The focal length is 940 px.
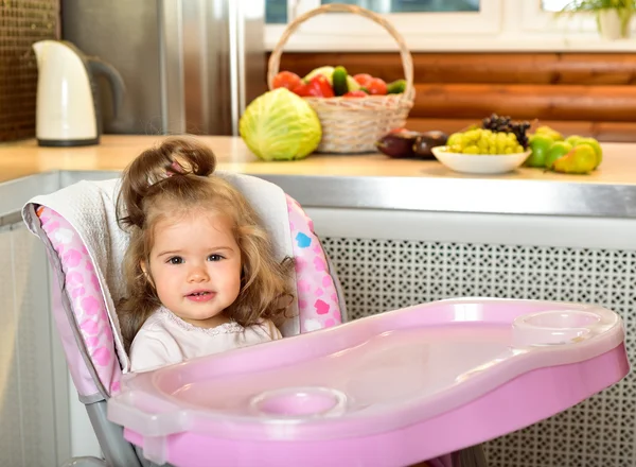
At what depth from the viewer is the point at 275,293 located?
148 centimetres

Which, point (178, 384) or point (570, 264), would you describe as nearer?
point (178, 384)

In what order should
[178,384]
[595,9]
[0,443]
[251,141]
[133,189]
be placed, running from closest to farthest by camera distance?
1. [178,384]
2. [133,189]
3. [0,443]
4. [251,141]
5. [595,9]

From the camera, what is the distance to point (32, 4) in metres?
2.37

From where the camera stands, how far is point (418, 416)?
0.88 meters

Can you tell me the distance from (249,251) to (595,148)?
0.82 metres

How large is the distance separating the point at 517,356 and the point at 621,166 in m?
1.16

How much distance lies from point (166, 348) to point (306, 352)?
1.03 ft

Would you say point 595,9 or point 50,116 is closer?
point 50,116

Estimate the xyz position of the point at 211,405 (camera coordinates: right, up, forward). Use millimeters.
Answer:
(-114, -184, 1003)

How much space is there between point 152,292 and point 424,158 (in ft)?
2.94

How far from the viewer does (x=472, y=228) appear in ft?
5.96

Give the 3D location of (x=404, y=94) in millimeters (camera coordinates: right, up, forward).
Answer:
(208, 333, 2256)

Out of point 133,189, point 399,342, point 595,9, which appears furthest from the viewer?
point 595,9

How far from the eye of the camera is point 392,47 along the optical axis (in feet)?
13.3

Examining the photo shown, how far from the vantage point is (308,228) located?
5.03ft

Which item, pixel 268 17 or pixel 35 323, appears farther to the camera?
pixel 268 17

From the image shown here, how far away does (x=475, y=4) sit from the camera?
13.1 ft

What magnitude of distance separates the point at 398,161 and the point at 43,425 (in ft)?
3.06

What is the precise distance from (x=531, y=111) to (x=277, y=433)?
130 inches

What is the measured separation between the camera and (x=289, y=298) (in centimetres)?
152

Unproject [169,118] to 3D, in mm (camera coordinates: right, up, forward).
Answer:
(-415, 320, 2611)

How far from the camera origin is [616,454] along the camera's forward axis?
6.21ft
